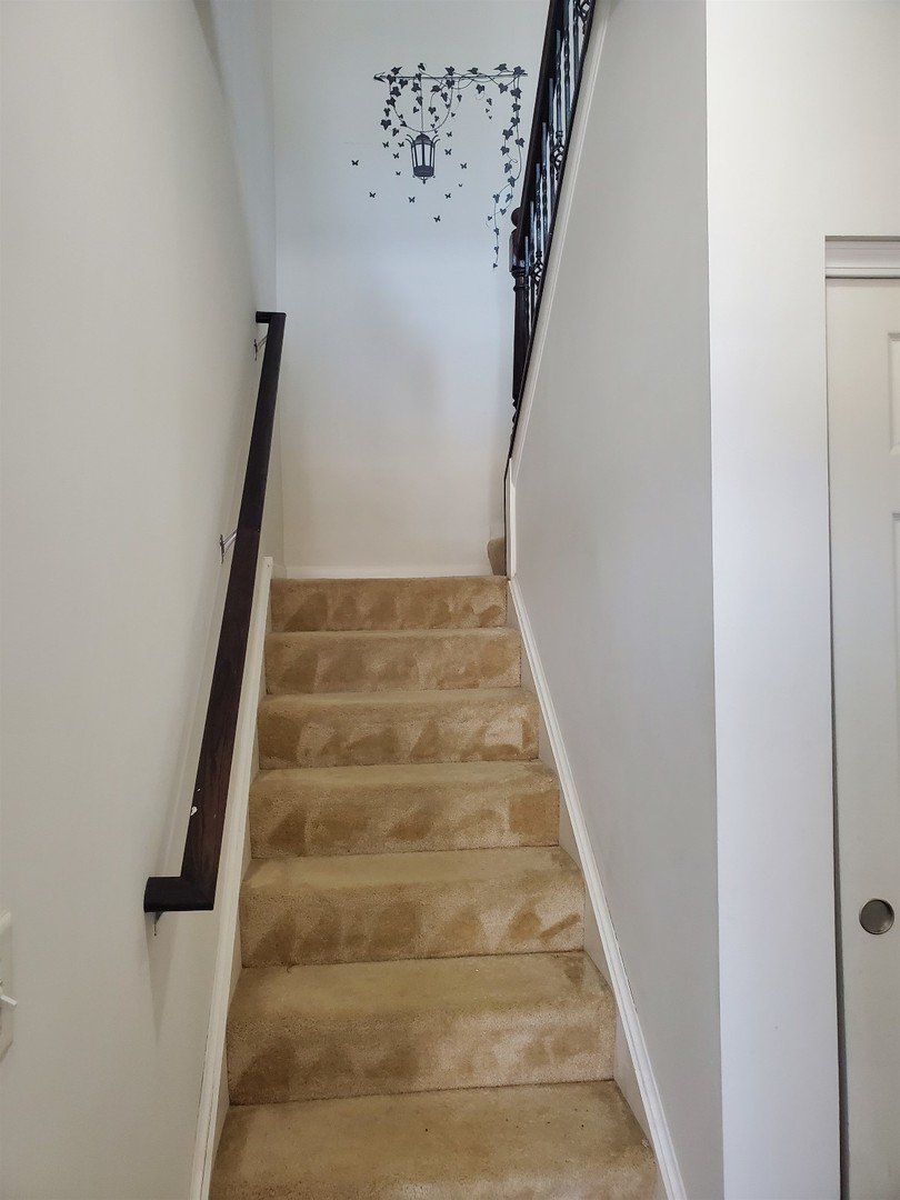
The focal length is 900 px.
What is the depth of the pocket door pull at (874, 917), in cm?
150.7
